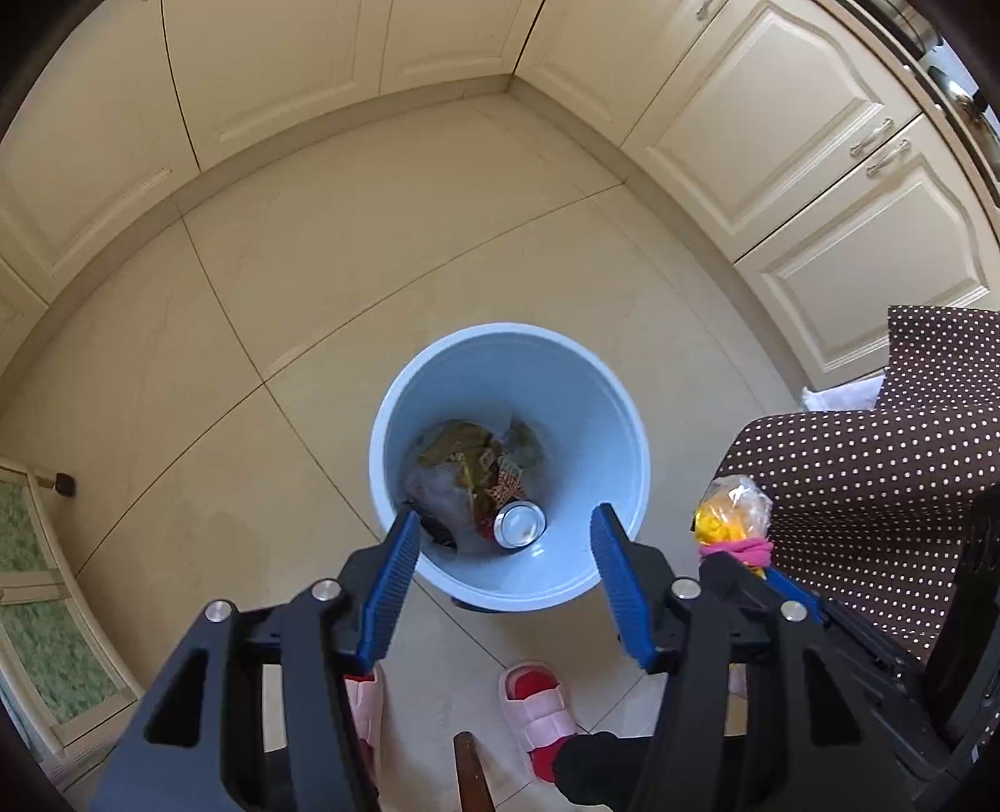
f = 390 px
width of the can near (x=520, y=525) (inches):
2.6
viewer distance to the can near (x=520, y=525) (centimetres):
43.8
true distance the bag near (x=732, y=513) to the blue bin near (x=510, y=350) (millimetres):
256
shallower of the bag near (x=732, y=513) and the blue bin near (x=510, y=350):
bag
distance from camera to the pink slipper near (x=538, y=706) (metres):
0.435
